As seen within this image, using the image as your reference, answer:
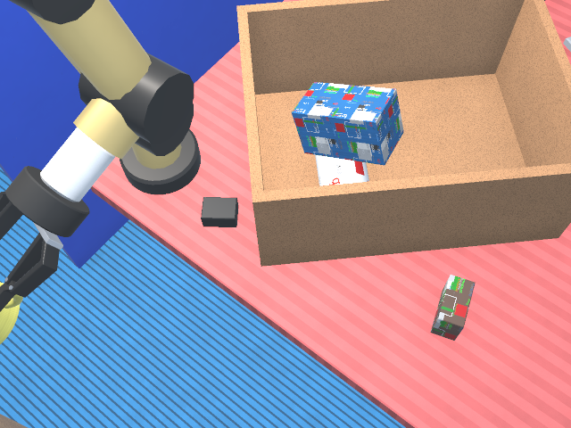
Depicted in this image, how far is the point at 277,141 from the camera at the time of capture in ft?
3.057

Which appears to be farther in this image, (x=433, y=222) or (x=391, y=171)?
(x=391, y=171)

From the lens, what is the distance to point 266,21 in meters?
0.846

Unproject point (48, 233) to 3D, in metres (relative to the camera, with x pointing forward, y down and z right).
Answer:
(0.671, 0.020, -0.250)

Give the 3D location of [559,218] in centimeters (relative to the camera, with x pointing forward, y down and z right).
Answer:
(79.6, 0.5, 34.4)

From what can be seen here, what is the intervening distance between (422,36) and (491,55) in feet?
0.410

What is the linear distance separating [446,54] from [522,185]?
0.993ft

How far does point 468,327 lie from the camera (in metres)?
0.793

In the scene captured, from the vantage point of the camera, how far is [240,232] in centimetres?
86.4

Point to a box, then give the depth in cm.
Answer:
(349, 122), 75.8 cm

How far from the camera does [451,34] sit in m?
0.900

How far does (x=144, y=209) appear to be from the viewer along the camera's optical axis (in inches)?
34.83

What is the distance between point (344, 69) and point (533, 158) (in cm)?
29.7

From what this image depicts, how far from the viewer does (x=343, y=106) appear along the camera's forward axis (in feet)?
2.535

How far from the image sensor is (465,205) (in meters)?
0.743

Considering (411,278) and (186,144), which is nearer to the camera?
(411,278)

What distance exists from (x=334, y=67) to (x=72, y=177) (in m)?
0.433

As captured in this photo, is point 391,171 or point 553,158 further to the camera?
point 391,171
